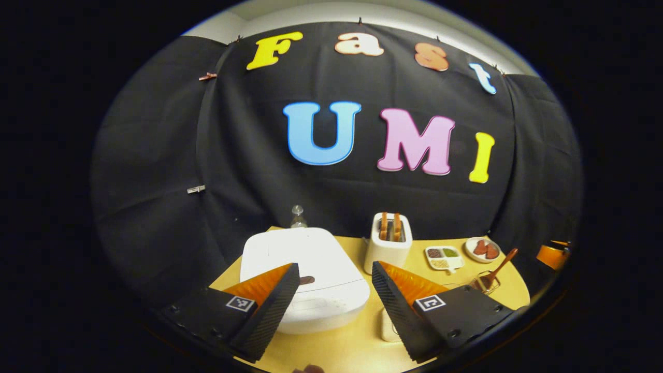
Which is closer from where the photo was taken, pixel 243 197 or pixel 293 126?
pixel 293 126

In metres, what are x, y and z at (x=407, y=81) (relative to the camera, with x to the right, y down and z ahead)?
(0.321, -0.526, 0.497)

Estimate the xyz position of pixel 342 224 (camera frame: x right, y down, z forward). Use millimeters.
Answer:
(45, 168, 711)

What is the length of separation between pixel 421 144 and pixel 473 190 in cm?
36.7

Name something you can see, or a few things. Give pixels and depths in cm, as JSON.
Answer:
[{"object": "wooden table", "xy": [456, 280], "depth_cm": 35.4}]

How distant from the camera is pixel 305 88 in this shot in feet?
1.90

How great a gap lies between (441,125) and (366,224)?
593 millimetres

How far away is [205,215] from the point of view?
69.3 cm

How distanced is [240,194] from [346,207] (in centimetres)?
51.7

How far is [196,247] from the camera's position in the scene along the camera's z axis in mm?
608

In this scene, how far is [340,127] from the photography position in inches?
24.15

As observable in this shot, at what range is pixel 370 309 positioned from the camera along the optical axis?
323mm

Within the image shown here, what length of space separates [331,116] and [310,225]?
536 millimetres

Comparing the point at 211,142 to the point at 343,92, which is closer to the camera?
the point at 343,92

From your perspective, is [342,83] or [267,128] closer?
[342,83]

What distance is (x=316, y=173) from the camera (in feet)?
2.19

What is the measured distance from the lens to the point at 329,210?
70.1 cm

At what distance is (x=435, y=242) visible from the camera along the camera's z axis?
57.5cm
